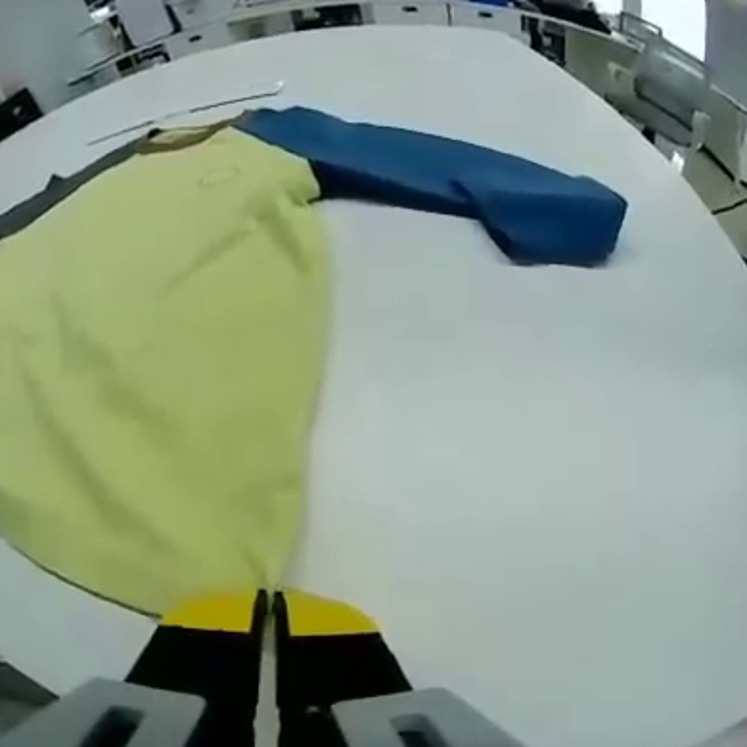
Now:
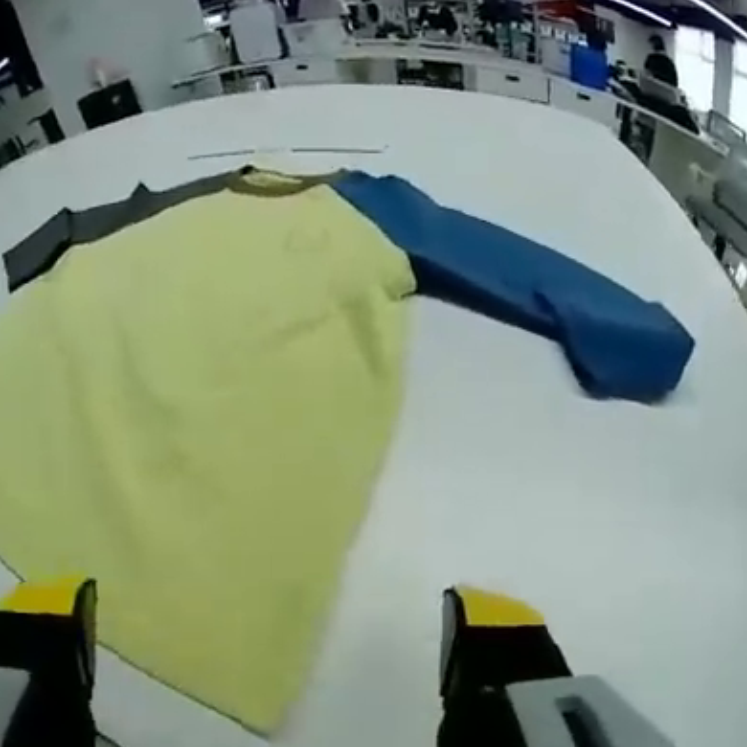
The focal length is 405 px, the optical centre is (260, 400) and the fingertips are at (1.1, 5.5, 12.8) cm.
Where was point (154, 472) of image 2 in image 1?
[105, 423]
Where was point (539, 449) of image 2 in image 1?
[477, 322]
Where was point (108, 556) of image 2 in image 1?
[80, 507]
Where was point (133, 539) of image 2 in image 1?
[96, 490]
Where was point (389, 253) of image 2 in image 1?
[292, 165]
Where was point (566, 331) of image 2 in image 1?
[484, 208]
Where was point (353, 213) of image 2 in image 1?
[259, 144]
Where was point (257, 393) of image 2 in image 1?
[187, 322]
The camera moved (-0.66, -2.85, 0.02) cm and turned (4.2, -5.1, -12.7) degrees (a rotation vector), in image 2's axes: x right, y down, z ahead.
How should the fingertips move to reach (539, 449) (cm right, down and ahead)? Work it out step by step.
Match in image 1: (477, 322)
Lens distortion: too large to triangulate
Estimated depth: about 15.8 cm
Right of the camera: about 13.2 cm
Down from the camera: about 2.3 cm
From the fingertips = (right, down, depth) - fingertips = (13.2, 2.3, 15.8) - (1.1, 5.5, 12.8) = (12.1, -3.2, 3.0) cm
Between the fingers? no
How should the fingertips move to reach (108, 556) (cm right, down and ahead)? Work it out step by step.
Match in image 1: (80, 507)
Lens distortion: too large to triangulate
Estimated depth: about 17.4 cm
Right of the camera: about -7.3 cm
Down from the camera: about 7.5 cm
From the fingertips = (right, down, depth) - fingertips = (-7.3, 7.5, 17.4) - (1.1, 5.5, 12.8) = (-8.4, 2.0, 4.6) cm
Between the fingers? no
